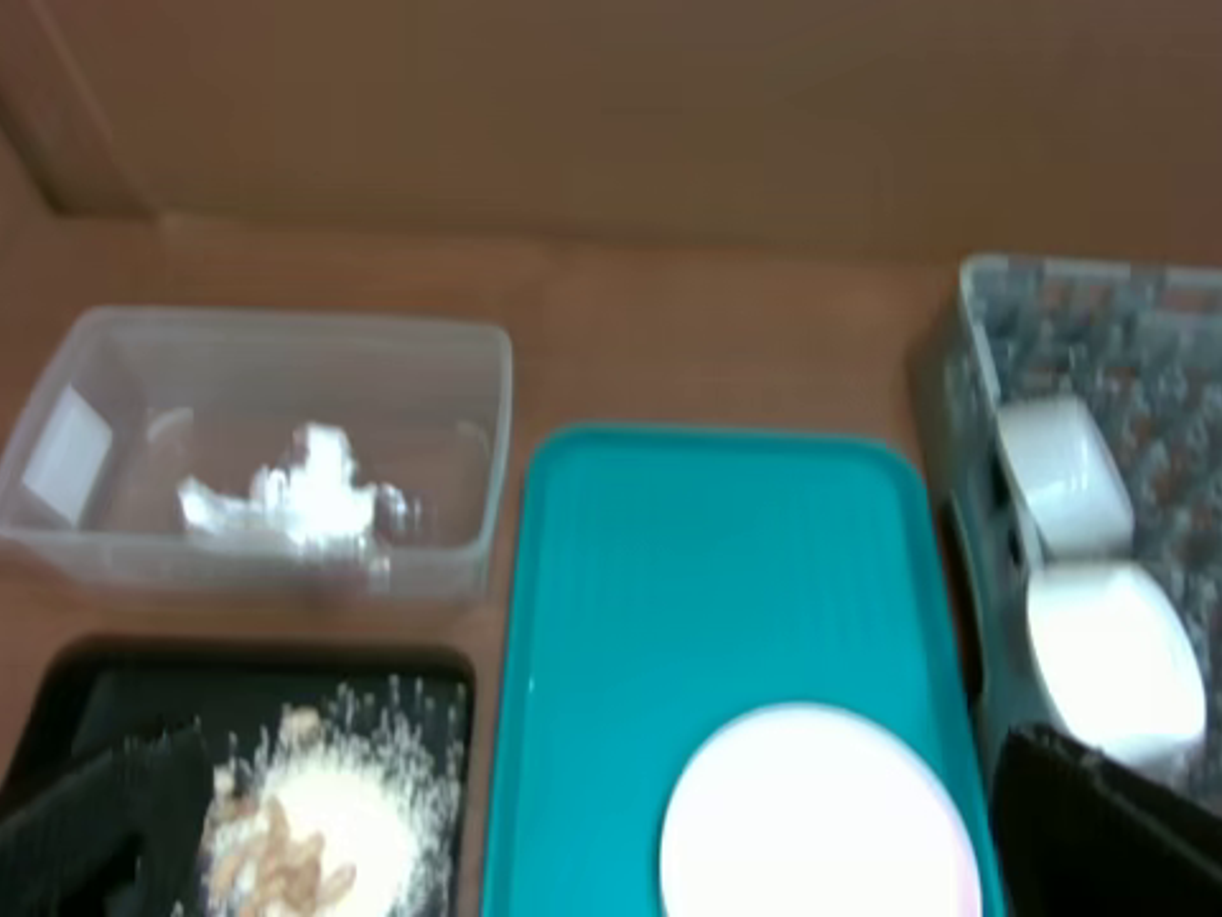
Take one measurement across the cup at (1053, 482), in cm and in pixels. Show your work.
True size ≈ 5.9 cm
Edges: (1019, 499), (1109, 456)
Size in the image = √((1109 − 1019)² + (499 − 456)²) = 100 px
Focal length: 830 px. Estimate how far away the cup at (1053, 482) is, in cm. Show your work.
Distance = focal length × true size / size in the image = 830 × 5.9 / 100 = 49.0 cm
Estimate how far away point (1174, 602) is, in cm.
58.8
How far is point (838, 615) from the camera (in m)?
0.585
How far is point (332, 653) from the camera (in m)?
0.554
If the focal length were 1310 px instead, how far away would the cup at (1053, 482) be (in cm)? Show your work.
Distance = focal length × true size / size in the image = 1310 × 5.9 / 100 = 77.3 cm
